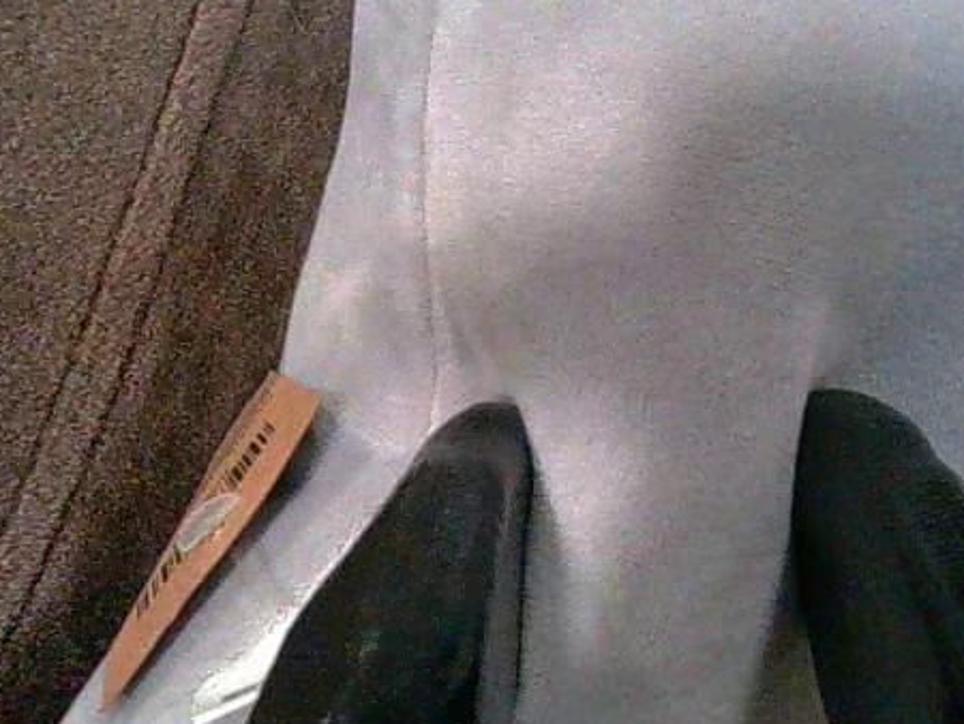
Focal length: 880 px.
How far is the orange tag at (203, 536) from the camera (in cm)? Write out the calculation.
Actual size: about 5.2 cm
Edges: (102, 706), (296, 383)
Size in the image = sqrt((296 - 102)^2 + (706 - 383)^2) = 377 px
Distance from the camera = focal length * actual size / size in the image = 880 * 5.2 / 377 = 12.1 cm
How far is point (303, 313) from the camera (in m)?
0.13
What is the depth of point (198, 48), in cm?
12.5
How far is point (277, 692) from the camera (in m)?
0.06
